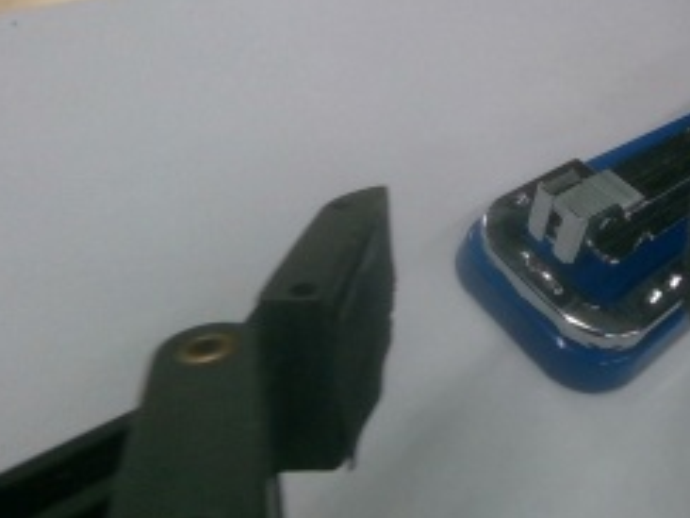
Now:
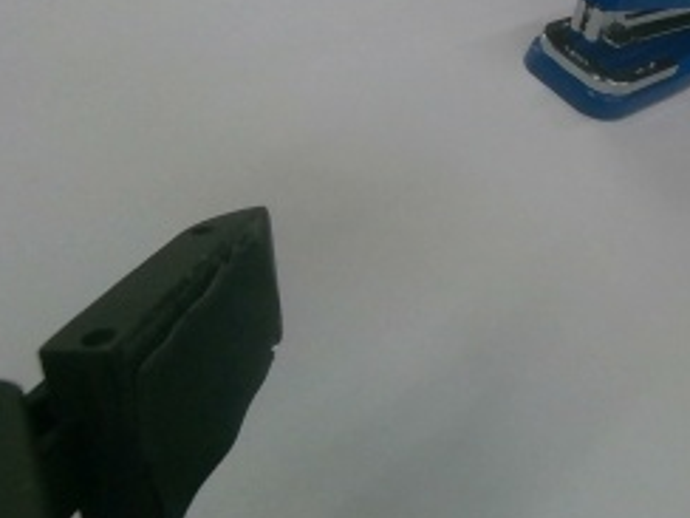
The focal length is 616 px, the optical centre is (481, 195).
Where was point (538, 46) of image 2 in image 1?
[476, 236]
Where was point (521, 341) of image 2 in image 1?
out of view
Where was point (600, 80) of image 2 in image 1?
[588, 327]
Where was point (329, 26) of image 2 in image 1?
[128, 222]
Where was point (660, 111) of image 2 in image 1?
out of view
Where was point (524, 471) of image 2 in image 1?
out of view
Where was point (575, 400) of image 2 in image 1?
out of view
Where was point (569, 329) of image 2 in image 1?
out of view
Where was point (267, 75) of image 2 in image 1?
out of view
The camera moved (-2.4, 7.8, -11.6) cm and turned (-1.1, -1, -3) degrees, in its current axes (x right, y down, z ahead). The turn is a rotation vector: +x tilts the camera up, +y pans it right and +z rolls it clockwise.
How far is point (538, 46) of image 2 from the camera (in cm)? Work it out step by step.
In image 1: (476, 236)
Lens distortion: small
With the camera's turn undone = (476, 236) rotated by (1.1, 1, 3) degrees = (485, 224)
Disparity in y = 224 − 46 = 178 px
Pixels from centre = 224 − 195 = 29 px
Depth = (focal length × move down − pixels from centre × move ahead) / disparity = (616 × 7.8 − 29 × (-11.6)) / 178 = (4804.8 − (-336.4)) / 178 = 5141.2 / 178 = 28.9 cm
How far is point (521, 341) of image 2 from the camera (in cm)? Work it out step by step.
In image 1: out of view, so can't triangulate
Depth ≈ 18.5 cm
